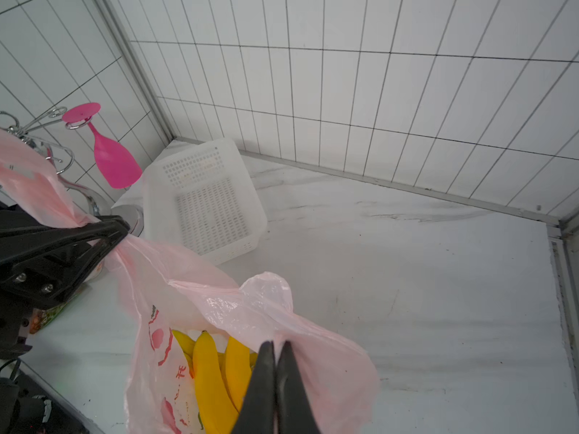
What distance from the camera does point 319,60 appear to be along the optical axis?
53.3cm

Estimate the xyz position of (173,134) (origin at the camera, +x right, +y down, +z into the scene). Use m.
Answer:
(-0.459, -0.302, 0.929)

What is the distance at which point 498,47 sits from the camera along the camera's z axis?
16.36 inches

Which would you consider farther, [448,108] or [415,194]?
[415,194]

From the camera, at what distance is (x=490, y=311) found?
0.494 m

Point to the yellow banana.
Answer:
(207, 375)

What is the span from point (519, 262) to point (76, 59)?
1.155 metres

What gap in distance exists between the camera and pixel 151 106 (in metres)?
0.847

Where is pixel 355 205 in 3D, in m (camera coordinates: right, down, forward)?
(0.173, -0.028, 0.663)

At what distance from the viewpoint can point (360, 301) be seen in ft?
1.700

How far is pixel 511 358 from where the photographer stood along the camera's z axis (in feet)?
1.467

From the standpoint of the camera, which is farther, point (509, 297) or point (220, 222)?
point (220, 222)

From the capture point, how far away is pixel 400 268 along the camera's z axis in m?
0.555

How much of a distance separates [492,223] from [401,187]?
21.1 centimetres

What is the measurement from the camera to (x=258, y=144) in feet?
2.588

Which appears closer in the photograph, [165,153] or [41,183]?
[41,183]

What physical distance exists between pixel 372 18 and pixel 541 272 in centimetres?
57.8

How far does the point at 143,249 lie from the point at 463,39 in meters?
0.558
